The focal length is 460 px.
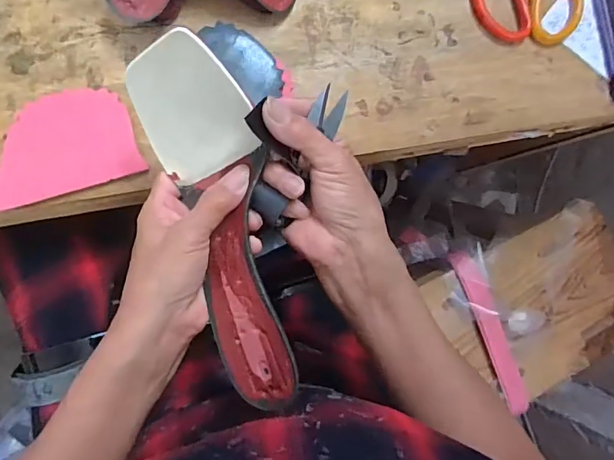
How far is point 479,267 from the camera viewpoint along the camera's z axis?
648 mm

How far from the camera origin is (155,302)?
0.925 feet

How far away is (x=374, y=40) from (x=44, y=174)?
318 millimetres

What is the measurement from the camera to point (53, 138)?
36.6 centimetres

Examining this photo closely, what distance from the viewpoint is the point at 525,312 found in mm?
640

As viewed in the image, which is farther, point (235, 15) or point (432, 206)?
point (432, 206)

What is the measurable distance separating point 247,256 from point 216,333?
0.06 metres

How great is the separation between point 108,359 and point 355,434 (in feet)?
0.49

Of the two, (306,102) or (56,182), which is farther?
(56,182)

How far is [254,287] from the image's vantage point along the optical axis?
11.74 inches

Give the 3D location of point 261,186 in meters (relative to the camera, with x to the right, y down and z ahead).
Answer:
(-0.032, -0.030, 0.309)

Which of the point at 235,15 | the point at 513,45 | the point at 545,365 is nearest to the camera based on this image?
the point at 235,15

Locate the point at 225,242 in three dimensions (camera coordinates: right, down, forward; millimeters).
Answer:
(-57, 8, 314)

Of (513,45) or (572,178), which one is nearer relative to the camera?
(513,45)

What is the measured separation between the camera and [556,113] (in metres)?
0.46

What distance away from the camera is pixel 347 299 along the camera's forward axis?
323 mm

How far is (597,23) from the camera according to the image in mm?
471

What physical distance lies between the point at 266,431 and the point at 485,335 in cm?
44.5

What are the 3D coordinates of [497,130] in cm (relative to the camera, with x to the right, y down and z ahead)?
(17.7, -9.6, 44.6)

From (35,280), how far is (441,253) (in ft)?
1.62

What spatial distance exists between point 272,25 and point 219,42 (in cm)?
6.0

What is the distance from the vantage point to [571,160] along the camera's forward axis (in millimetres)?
1057

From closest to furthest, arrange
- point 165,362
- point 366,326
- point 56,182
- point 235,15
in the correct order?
point 165,362 → point 366,326 → point 56,182 → point 235,15
